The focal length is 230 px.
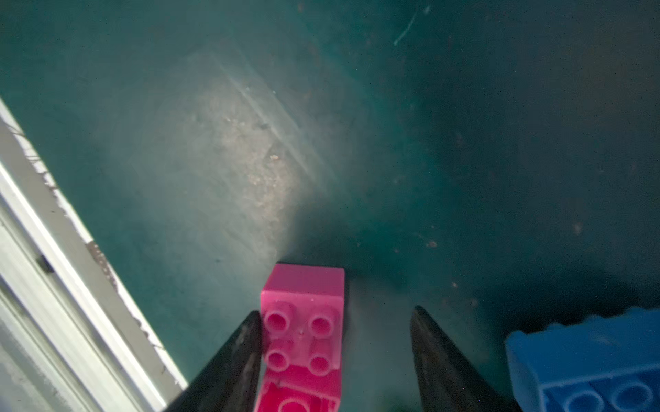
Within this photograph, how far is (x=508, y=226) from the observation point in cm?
9.3

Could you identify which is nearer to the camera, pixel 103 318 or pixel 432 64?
pixel 432 64

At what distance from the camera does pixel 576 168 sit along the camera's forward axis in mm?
87

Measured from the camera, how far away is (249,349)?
0.261 feet

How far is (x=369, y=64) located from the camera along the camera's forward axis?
0.083 metres

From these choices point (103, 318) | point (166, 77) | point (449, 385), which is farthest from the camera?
point (103, 318)

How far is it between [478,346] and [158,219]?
0.505ft

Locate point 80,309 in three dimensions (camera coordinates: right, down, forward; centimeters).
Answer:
(-12.5, 5.6, 11.5)

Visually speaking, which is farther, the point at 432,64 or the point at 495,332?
the point at 495,332

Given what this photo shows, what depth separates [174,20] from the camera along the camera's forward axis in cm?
8.3

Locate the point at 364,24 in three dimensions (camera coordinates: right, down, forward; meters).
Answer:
(0.011, -0.054, 0.080)

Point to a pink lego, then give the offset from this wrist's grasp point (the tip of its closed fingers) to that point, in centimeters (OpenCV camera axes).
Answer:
(303,321), offset (-0.9, -0.4, -0.8)

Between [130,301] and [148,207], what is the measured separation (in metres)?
0.050

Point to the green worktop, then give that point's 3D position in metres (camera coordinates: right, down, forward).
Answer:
[215, 142], at (-0.046, -0.018, 0.092)

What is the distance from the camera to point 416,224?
0.095 metres

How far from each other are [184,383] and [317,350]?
0.307 feet

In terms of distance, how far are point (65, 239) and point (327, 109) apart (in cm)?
13.2

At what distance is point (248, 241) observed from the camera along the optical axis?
10.1cm

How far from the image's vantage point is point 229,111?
3.51 inches
